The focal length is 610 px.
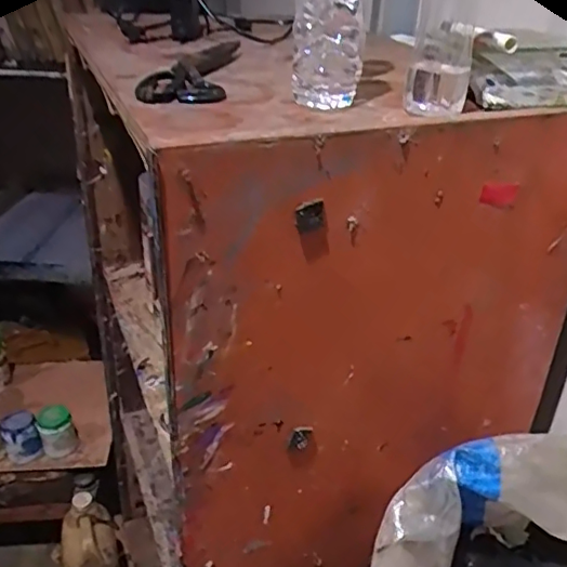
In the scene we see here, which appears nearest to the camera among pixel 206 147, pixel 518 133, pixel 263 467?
pixel 206 147

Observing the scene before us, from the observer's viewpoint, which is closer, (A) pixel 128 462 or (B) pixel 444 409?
(B) pixel 444 409

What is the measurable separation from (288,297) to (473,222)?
20.9 centimetres

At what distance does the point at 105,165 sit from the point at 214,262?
830 millimetres

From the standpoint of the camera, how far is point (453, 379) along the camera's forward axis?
74.3 cm

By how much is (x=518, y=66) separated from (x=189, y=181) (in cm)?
39.8

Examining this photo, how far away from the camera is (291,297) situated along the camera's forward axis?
22.89 inches

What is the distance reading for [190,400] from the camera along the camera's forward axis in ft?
1.967

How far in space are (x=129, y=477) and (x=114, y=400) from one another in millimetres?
290

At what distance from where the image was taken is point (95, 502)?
5.215ft

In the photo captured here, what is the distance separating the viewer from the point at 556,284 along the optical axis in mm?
724

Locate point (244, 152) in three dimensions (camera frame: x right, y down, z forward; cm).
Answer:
(-3.2, -10.5, 48.3)

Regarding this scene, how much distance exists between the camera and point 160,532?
131.5 cm

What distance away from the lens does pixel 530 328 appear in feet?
2.461

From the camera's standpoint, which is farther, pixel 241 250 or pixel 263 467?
pixel 263 467

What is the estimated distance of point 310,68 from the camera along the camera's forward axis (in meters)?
0.581

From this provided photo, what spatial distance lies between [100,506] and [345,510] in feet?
3.356

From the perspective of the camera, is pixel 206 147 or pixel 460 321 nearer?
pixel 206 147

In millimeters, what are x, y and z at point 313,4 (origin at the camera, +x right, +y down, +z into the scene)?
(27, -255, 555)

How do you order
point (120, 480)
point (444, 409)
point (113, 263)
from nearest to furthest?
point (444, 409), point (113, 263), point (120, 480)

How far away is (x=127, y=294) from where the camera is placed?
1.383 metres

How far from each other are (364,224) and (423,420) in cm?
31.1

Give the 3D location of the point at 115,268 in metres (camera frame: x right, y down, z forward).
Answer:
(-0.387, -0.034, 1.393)
